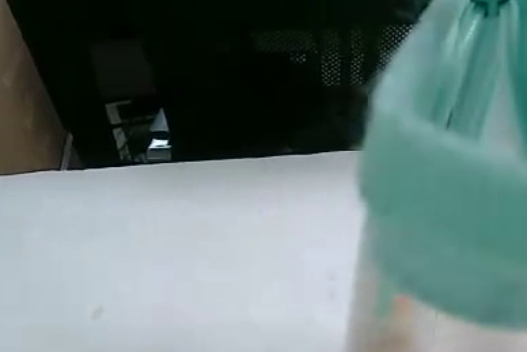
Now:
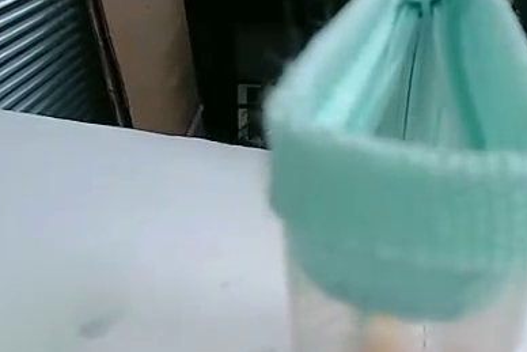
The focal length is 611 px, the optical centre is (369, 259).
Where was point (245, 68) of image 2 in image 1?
[106, 87]
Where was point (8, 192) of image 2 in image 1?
out of view
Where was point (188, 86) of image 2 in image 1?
[47, 117]
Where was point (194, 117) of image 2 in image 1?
[65, 148]
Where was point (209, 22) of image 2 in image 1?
[55, 46]
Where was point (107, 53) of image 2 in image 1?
out of view
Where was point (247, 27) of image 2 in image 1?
[99, 43]
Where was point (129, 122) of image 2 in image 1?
out of view
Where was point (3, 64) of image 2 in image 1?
out of view
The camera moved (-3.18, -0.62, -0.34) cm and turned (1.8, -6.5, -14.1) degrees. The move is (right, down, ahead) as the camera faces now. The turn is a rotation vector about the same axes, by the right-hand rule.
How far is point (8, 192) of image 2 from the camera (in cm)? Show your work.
In image 1: out of view, so can't triangulate
Depth by eye ≈ 38.8 cm
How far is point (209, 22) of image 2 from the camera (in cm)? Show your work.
In image 1: (55, 46)
Lens distortion: small
With the camera's turn undone = (55, 46) rotated by (-1.8, 6.5, 14.1) degrees = (195, 18)
Parallax in x = 195 − 209 = -14 px
Pixels from centre = 195 − 369 = -174 px
Depth = (focal length × move right − pixels from centre × move ahead) ÷ parallax = (611 × (-3.18) − (-174) × (-0.34)) ÷ (-14) = (-1942.98 − 59.16) ÷ (-14) = -2002.14 ÷ (-14) = 143.0 cm
